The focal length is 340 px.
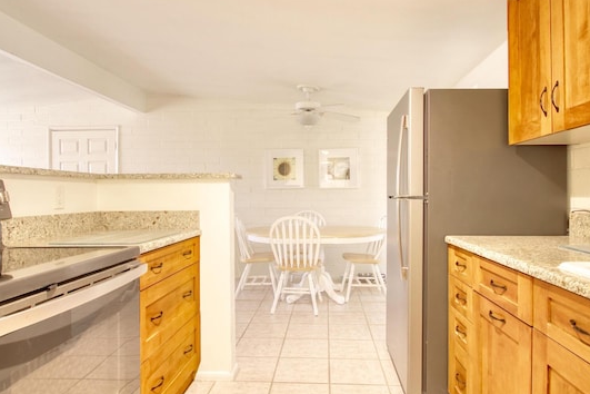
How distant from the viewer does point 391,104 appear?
4.02 meters

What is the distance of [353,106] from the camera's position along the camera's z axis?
4.22 metres

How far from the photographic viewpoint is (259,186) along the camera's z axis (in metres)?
4.40

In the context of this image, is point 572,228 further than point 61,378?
Yes

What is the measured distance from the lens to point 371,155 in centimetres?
431

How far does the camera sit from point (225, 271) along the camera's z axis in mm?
2023

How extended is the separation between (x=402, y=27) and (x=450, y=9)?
0.33 m

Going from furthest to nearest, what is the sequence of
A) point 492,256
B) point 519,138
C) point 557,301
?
point 519,138
point 492,256
point 557,301

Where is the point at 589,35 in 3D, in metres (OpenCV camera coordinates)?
(0.99, -0.54, 1.08)

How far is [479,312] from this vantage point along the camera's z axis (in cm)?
137

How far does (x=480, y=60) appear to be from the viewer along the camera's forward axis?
261 centimetres

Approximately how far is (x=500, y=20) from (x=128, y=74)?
3.41 meters

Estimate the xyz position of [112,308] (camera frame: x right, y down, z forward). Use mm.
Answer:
(-636, 390, 1213)

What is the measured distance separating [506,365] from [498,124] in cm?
108

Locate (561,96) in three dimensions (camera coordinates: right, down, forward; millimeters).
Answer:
(1016, -383, 1228)

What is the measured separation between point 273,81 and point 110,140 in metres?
2.43

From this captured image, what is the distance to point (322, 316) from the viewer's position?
299 centimetres

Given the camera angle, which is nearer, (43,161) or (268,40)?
(268,40)

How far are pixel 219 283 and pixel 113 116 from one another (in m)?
3.45

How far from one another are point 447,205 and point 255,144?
3.13 m

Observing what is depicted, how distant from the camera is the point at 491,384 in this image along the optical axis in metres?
1.26

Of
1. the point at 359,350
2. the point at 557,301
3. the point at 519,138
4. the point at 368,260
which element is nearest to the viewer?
the point at 557,301

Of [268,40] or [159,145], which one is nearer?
[268,40]
